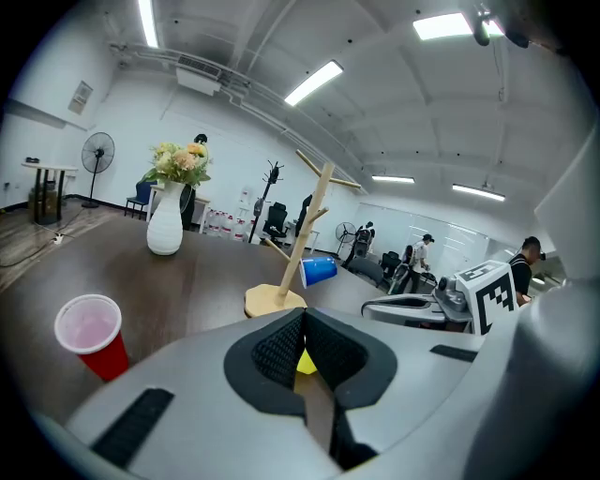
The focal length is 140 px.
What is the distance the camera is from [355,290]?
0.570 metres

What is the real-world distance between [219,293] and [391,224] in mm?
4824

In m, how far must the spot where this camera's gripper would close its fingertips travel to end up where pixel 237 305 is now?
0.217

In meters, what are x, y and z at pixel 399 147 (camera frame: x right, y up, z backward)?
(2.574, 2.336, -2.840)

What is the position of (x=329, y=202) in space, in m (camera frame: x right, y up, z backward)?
(0.938, 1.117, -4.399)

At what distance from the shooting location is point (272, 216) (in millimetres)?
3275

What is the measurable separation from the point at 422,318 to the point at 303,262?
21.3cm

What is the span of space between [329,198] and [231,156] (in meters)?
3.012

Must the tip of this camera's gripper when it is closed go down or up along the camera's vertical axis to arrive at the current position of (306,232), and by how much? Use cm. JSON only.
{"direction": "up", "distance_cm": 6.5}

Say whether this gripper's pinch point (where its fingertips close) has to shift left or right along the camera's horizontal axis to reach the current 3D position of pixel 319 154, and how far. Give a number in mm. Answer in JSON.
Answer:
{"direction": "right", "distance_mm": 463}

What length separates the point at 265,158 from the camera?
9.707 ft

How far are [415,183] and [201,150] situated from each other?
17.549 feet

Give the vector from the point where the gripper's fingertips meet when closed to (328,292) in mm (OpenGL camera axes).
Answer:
(89, -135, -348)

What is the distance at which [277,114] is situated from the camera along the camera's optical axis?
2.575 m

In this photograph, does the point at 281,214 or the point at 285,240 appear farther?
the point at 285,240

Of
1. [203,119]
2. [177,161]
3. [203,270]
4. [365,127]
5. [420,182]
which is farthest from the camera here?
[420,182]

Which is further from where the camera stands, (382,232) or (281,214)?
(382,232)

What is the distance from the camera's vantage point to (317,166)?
12.256ft

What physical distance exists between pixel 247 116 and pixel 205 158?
3329 millimetres

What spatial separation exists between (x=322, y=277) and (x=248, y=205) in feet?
9.917

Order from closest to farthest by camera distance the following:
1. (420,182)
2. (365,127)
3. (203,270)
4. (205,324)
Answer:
(205,324), (203,270), (365,127), (420,182)

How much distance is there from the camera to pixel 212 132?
217.5 centimetres

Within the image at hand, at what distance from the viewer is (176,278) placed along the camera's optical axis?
0.795 ft

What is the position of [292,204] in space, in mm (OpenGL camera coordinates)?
(-191, 877, -3687)

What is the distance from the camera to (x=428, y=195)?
128.56 inches

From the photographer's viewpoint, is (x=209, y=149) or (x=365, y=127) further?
(x=365, y=127)

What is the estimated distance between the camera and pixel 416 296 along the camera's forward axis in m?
0.164
